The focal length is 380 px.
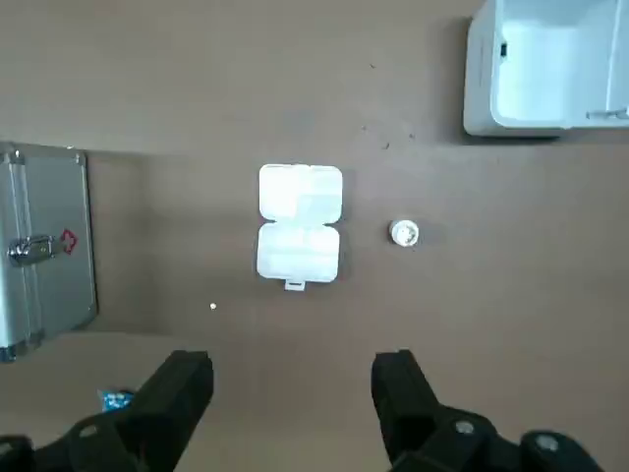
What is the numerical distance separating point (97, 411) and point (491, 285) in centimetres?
63.4

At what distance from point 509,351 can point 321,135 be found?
396mm

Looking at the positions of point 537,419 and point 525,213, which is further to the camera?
point 537,419

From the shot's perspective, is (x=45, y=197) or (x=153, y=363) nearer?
(x=45, y=197)

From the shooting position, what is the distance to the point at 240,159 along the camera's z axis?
0.520 m

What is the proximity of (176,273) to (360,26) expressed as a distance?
421mm

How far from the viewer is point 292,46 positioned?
1.610 ft

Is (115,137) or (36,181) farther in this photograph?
(115,137)

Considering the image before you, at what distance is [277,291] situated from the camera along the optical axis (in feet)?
1.792

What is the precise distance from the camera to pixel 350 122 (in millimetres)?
500

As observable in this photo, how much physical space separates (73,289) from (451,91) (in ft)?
1.864

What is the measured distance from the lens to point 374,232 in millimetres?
520

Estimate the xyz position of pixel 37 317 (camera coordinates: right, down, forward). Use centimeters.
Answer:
(-33.9, 9.3, 45.6)

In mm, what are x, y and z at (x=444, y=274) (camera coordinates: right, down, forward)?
(174, 48, 520)

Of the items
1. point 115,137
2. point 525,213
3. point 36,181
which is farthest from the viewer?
point 115,137

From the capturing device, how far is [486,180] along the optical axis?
1.626 ft

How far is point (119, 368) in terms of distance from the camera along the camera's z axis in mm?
589

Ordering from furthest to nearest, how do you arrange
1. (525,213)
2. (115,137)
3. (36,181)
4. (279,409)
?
(279,409) → (115,137) → (525,213) → (36,181)

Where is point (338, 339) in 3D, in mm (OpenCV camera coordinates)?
(30, 144, 549)

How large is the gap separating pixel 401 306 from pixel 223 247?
0.869 feet

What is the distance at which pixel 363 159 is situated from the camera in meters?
0.506

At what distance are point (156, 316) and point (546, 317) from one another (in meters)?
0.558

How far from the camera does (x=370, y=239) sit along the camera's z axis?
0.522 meters
